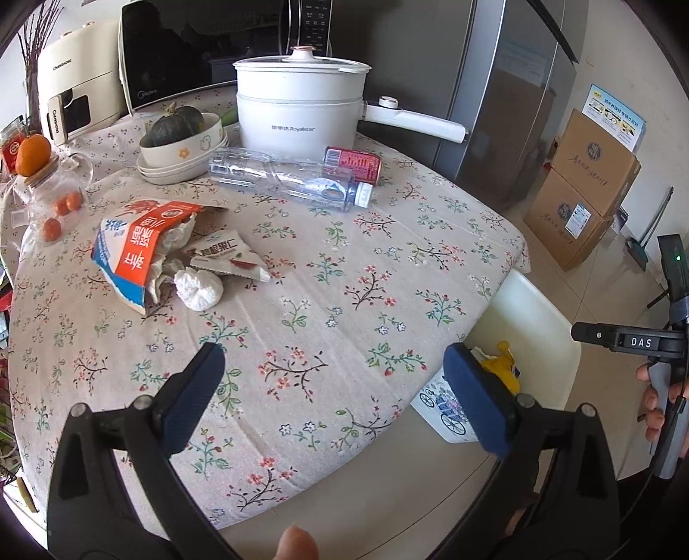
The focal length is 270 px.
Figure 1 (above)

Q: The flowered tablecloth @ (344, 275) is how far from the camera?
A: 27.6 cm
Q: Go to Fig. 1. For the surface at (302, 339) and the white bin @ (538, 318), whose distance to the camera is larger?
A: the white bin @ (538, 318)
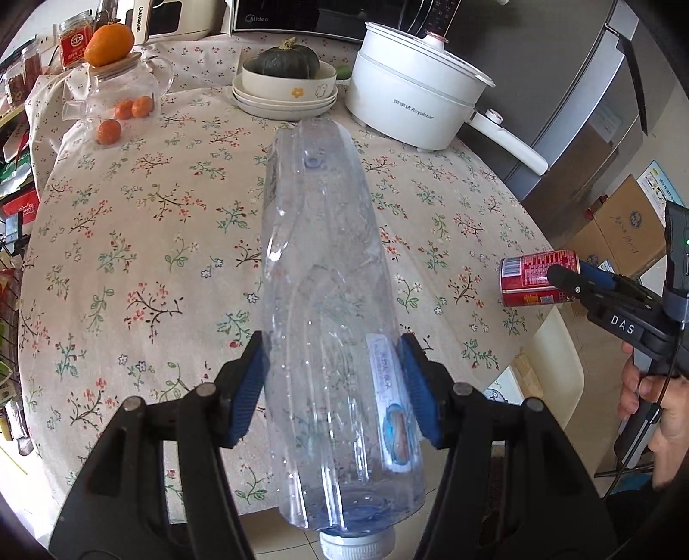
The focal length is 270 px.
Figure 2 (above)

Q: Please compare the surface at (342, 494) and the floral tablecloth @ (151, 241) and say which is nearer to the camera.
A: the surface at (342, 494)
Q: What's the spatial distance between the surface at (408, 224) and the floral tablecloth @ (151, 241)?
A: 27.6 cm
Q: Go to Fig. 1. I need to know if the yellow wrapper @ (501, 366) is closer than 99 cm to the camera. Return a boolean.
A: true
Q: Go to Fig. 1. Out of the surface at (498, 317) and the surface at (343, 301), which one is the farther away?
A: the surface at (498, 317)
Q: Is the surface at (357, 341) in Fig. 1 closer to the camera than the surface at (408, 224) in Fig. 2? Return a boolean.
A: true
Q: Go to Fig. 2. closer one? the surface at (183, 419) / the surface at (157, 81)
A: the surface at (183, 419)
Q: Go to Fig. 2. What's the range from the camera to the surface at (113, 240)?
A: 19.4 cm
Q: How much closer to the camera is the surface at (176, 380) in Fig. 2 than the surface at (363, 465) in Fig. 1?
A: 23.6 cm
